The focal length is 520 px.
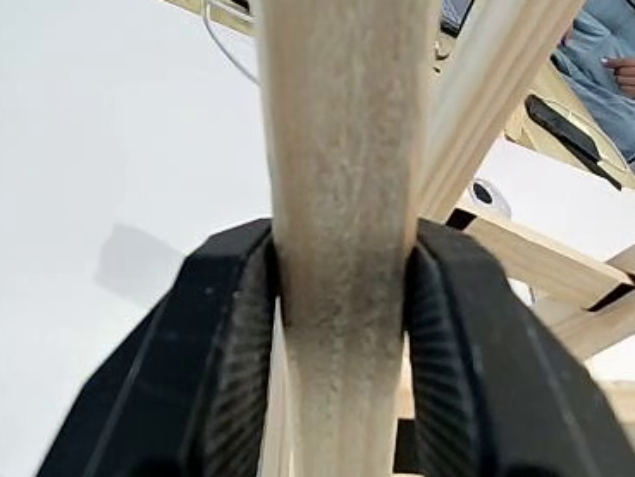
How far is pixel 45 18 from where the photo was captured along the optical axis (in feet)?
1.212

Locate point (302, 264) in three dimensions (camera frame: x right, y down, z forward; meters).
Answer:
(-0.003, 0.004, 0.085)

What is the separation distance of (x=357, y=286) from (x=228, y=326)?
0.027 m

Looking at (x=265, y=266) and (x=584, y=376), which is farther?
(x=265, y=266)

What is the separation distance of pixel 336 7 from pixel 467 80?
7.0cm

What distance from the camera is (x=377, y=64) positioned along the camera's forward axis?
0.070m

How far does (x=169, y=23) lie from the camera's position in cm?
44.1

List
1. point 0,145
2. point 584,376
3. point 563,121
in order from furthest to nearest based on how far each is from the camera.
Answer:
1. point 563,121
2. point 0,145
3. point 584,376

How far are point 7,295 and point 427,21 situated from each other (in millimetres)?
250

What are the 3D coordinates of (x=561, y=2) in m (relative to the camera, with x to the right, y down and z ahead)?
(0.054, -0.052, 0.110)

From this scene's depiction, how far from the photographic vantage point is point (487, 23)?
4.71 inches

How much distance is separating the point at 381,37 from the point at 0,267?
0.251 meters

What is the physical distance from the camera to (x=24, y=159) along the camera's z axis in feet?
0.978

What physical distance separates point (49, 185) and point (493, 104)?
25.6 centimetres

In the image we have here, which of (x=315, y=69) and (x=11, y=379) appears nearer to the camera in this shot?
(x=315, y=69)

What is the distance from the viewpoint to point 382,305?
0.088m

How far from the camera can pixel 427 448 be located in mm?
72

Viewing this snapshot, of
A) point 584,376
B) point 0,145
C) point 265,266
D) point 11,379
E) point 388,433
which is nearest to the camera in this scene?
point 584,376

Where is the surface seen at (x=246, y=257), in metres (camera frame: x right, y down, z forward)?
(-0.011, 0.003, 0.079)

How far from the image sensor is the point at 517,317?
6.5cm

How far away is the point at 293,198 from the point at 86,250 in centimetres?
23.8

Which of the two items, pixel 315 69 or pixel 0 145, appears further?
pixel 0 145

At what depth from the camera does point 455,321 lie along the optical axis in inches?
2.57
